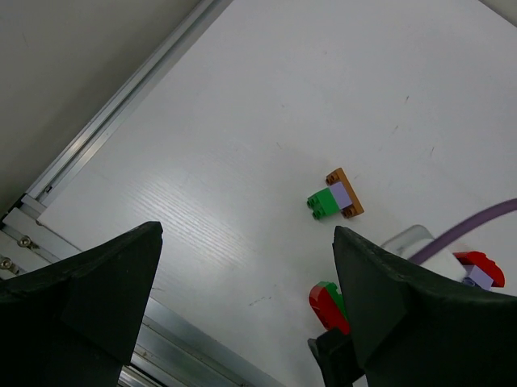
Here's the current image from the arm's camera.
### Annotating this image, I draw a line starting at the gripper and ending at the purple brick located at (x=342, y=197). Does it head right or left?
Right

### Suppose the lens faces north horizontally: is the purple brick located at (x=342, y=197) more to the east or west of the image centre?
East

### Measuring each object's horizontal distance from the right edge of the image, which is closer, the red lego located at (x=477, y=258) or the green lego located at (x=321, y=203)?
The red lego

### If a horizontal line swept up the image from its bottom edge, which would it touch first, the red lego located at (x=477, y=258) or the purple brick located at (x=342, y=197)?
The red lego

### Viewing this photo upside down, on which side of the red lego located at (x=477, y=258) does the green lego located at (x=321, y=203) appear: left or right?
Right

